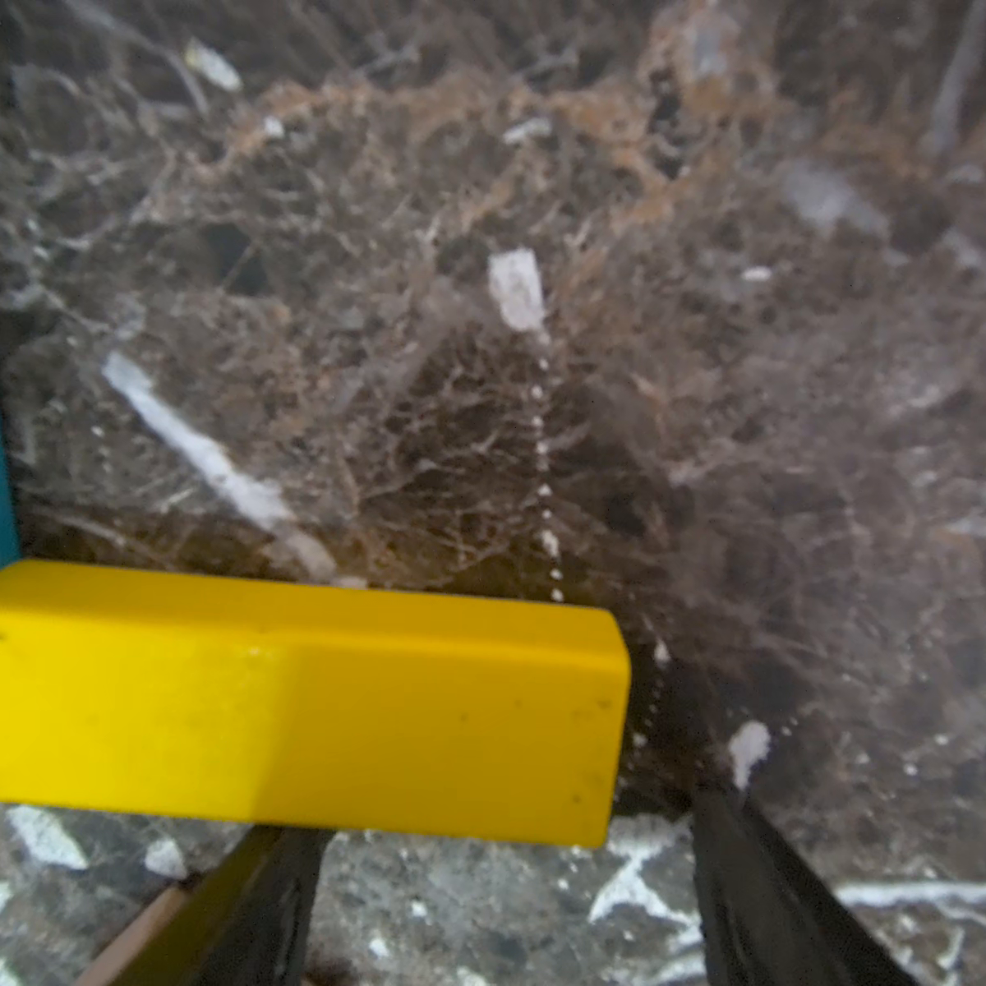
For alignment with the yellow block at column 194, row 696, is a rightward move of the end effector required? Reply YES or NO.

NO

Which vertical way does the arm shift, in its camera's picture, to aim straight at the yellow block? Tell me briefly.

Needs to go up.

